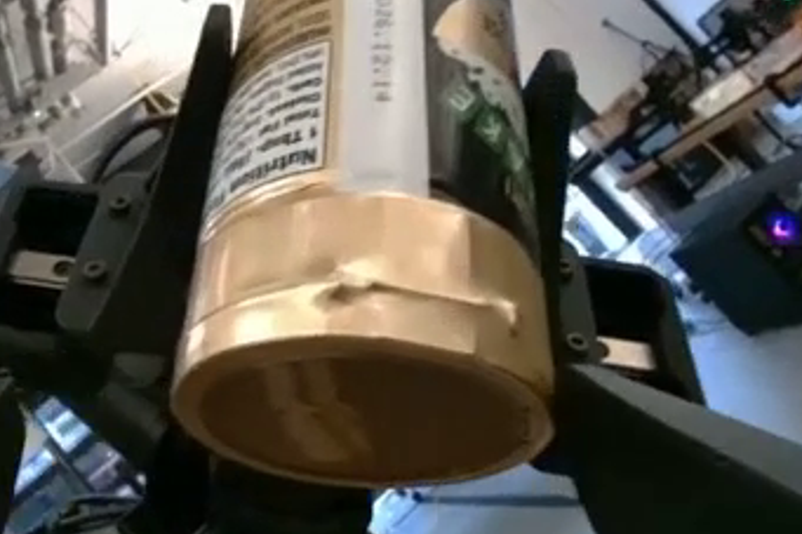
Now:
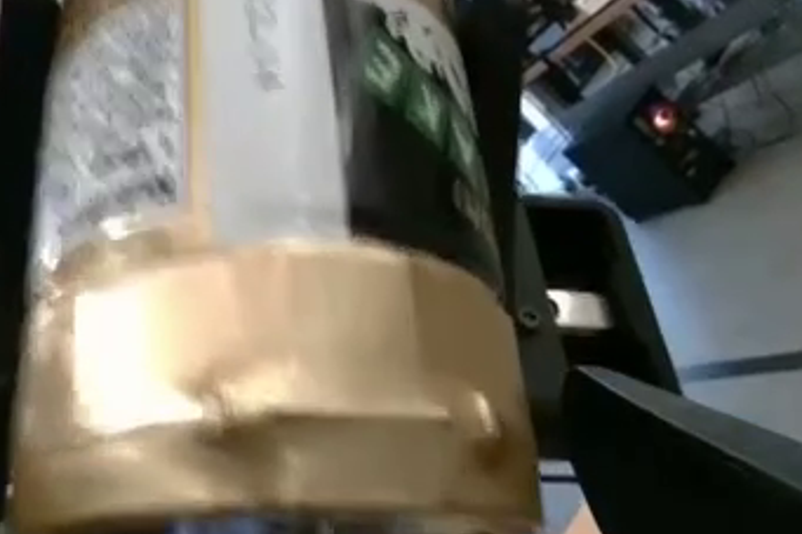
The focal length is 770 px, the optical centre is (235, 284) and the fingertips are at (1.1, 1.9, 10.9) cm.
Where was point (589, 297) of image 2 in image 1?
[636, 345]
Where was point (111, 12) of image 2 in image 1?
[277, 53]
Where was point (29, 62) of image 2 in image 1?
[210, 91]
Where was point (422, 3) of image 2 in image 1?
[494, 65]
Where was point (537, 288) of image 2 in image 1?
[586, 325]
